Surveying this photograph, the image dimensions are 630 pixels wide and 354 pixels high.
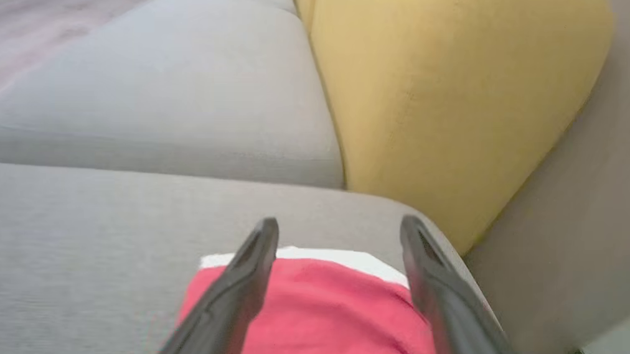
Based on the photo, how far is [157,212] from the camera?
312mm

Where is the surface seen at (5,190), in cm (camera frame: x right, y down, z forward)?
(-29.9, 1.3, 30.1)

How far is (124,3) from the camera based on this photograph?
8.247 feet

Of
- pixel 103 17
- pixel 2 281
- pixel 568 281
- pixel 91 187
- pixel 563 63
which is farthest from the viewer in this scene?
pixel 103 17

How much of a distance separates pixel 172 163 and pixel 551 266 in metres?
0.65

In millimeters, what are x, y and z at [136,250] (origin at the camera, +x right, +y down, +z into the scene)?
(-153, 63, 266)

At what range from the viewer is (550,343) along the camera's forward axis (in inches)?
20.47

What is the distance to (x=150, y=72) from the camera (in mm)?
611

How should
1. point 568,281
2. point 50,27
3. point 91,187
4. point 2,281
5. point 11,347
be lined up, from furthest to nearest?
point 50,27 > point 568,281 > point 91,187 > point 2,281 > point 11,347

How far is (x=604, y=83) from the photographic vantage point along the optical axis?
444mm

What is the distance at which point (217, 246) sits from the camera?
0.29m

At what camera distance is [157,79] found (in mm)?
595

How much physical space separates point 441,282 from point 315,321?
0.456ft

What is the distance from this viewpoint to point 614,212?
40.9 cm

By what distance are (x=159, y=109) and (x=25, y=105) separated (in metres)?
0.19

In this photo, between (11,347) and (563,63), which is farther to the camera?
(563,63)

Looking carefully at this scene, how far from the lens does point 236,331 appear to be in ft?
0.23

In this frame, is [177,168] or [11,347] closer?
[11,347]

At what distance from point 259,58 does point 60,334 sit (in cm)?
74.4

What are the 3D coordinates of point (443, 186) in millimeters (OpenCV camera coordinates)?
(215, 16, 500)

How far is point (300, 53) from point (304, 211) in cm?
74.2

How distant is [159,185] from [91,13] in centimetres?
243.1

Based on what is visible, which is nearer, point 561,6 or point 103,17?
point 561,6
